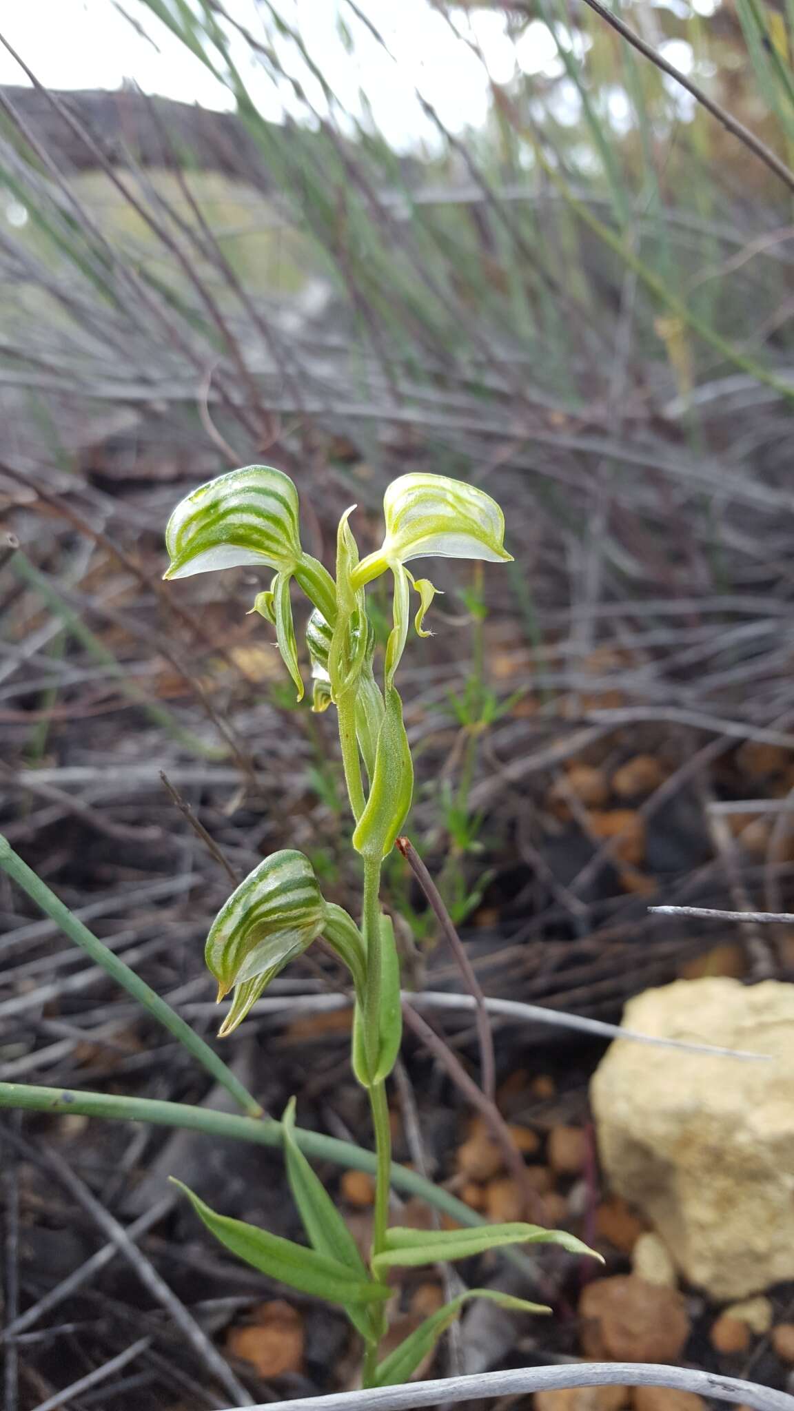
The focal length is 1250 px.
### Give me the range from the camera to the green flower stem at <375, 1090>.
Close to 14.7cm.

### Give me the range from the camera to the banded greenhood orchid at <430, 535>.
Close to 13.2cm.

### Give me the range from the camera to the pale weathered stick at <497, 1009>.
Close to 17.7cm.

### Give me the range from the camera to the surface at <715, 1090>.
Close to 17.6cm.

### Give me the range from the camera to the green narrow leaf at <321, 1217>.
Close to 15.4cm.

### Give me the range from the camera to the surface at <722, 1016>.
Close to 18.3cm.

